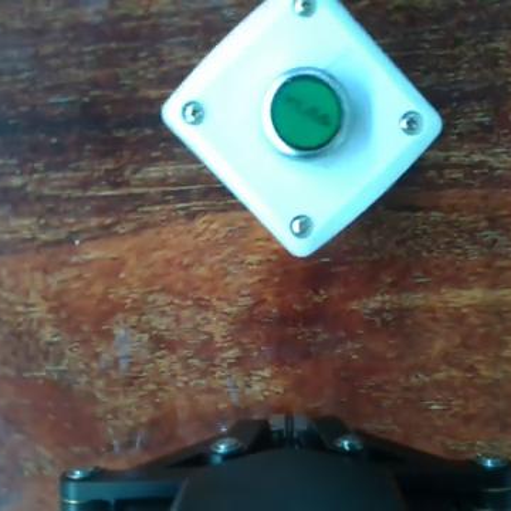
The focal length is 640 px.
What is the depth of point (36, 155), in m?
0.283
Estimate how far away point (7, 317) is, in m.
0.289
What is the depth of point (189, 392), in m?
0.297
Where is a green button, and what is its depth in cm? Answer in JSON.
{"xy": [305, 105], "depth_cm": 20.4}
